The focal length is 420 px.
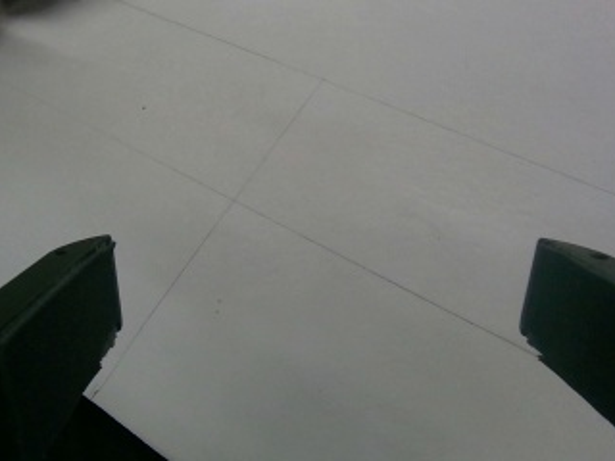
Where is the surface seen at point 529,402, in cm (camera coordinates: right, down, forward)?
(8.8, 6.9, 17.2)

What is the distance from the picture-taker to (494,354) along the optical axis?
0.179 m

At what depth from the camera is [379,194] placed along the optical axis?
0.694 ft

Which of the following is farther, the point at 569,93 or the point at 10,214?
the point at 569,93

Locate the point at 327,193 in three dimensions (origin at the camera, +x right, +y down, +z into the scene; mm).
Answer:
(10, -19, 212)

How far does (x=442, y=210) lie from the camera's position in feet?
0.684

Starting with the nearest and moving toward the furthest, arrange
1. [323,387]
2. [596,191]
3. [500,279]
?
[323,387] → [500,279] → [596,191]

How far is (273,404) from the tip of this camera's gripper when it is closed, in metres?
0.087

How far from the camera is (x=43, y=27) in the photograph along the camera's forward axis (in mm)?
266

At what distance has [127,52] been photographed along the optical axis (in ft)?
0.836

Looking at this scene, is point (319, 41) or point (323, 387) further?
point (319, 41)

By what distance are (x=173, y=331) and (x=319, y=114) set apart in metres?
0.138

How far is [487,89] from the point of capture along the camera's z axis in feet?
0.793

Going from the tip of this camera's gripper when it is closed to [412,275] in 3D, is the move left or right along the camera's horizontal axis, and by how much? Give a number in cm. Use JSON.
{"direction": "right", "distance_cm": 4.6}

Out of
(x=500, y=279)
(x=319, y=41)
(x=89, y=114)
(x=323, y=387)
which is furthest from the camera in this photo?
(x=319, y=41)

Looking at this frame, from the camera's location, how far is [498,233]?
0.203 m

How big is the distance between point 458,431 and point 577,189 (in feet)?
0.435

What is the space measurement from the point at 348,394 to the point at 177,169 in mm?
139

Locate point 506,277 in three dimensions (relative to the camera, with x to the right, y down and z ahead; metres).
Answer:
(0.089, 0.021, 0.194)

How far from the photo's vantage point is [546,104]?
0.237m

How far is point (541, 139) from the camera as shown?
0.745ft

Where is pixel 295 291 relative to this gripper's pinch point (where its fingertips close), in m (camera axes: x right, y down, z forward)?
(-0.007, 0.021, 0.077)

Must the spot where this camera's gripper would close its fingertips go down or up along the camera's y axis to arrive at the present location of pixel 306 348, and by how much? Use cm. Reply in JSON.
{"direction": "down", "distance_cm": 4.4}

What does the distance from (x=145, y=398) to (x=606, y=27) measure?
1.074ft

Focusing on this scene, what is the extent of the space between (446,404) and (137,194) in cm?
17.3

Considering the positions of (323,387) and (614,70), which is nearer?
(323,387)

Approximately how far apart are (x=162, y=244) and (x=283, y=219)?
0.060 metres
